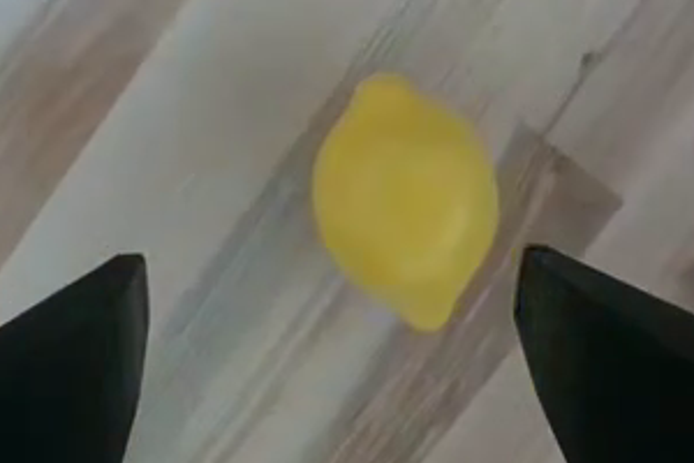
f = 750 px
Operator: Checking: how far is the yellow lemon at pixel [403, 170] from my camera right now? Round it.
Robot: 0.16 m
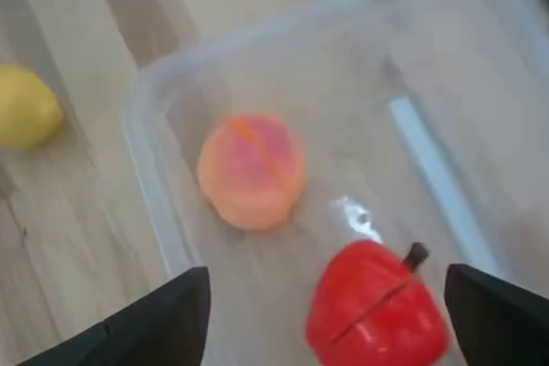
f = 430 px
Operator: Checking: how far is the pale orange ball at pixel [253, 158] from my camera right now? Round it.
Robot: 0.19 m
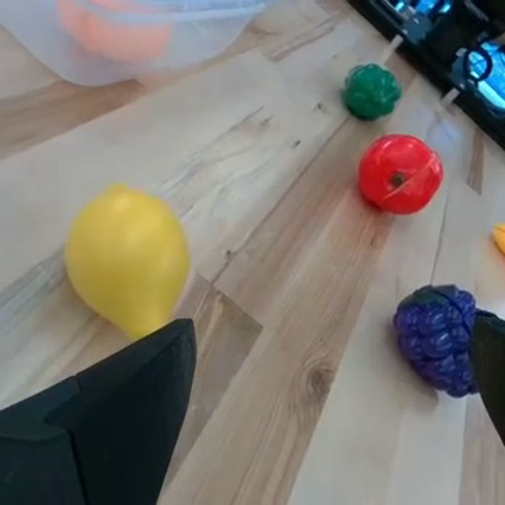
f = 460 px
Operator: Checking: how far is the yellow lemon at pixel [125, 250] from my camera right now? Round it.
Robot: 0.15 m
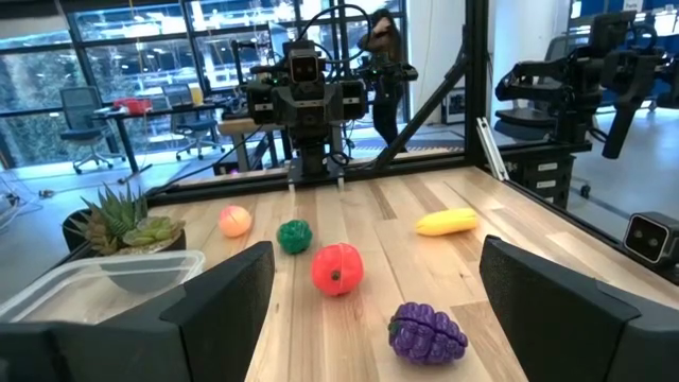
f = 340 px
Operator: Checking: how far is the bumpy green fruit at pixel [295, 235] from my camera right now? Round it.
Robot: 0.48 m
